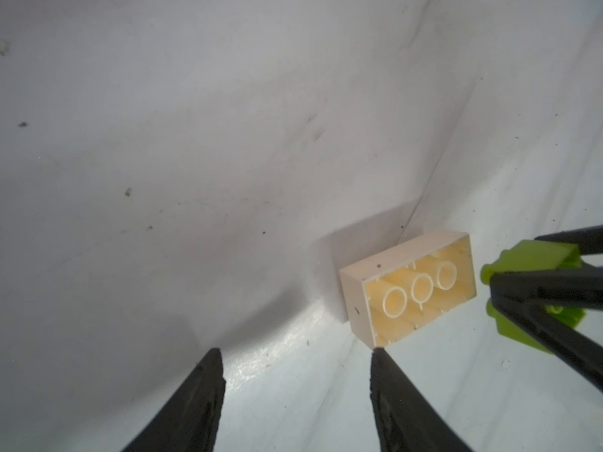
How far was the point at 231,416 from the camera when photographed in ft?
0.365

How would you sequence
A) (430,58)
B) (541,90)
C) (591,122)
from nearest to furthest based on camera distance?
(430,58)
(541,90)
(591,122)

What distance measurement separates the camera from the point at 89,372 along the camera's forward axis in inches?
3.56

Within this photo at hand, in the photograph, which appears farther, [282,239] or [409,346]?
[409,346]

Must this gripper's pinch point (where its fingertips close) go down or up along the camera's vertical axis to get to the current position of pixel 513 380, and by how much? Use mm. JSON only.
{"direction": "down", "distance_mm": 53}

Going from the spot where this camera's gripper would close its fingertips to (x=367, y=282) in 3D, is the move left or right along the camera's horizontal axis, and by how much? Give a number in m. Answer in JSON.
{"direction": "right", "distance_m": 0.029}

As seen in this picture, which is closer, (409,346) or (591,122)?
(409,346)

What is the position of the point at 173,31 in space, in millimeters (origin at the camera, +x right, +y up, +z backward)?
(-46, 65, -89)

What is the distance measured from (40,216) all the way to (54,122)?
0.029 m

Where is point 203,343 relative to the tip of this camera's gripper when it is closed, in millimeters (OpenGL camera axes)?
(-39, 4, -7)

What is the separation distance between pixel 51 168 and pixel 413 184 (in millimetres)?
149

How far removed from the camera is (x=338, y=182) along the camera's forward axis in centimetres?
11.7

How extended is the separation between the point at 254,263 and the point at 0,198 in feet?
0.272

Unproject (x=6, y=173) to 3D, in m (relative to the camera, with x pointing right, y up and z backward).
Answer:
(-0.092, 0.015, -0.077)

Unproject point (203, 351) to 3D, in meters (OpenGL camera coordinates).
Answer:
(-0.040, -0.048, -0.104)

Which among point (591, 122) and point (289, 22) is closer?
point (289, 22)

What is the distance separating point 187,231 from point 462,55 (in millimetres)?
163

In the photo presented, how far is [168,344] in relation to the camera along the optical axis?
9.9cm

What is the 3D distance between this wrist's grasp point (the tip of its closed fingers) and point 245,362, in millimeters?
28

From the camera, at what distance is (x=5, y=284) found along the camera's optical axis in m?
0.080

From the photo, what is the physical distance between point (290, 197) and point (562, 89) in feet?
0.672

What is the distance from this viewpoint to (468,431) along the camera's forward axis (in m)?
0.169

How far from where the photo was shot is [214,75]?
0.095m

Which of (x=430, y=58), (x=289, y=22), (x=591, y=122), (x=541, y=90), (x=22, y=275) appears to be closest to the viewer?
(x=22, y=275)

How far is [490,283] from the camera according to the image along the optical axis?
10.7cm

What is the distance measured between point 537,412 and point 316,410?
7.54 inches

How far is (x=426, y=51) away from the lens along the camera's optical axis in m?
0.128
